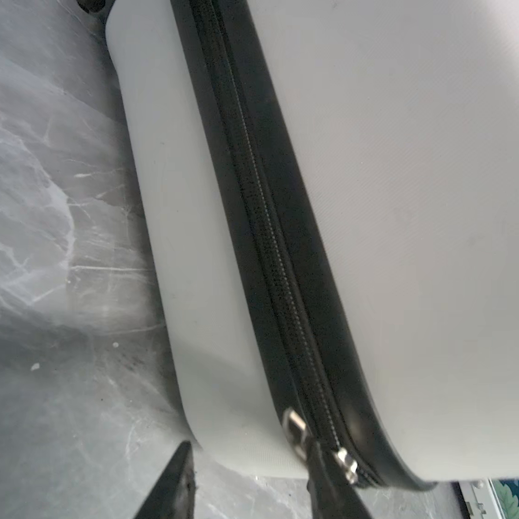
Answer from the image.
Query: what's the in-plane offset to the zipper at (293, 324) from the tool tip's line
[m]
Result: right by 0.016, then up by 0.022
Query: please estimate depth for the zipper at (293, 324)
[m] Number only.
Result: 0.116
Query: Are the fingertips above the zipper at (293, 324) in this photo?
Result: no
